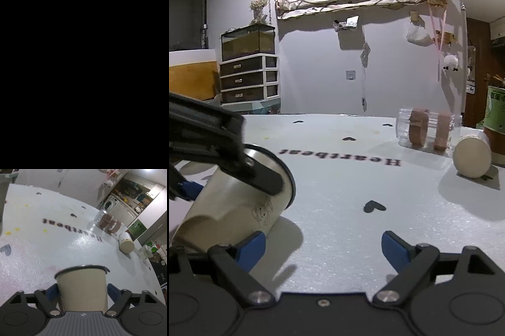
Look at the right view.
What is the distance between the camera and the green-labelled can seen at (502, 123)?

About 0.311 m

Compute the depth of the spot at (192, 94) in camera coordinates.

About 1.189 m

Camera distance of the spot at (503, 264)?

About 0.143 m

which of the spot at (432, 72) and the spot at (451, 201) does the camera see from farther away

The spot at (432, 72)

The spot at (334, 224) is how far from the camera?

About 0.211 m

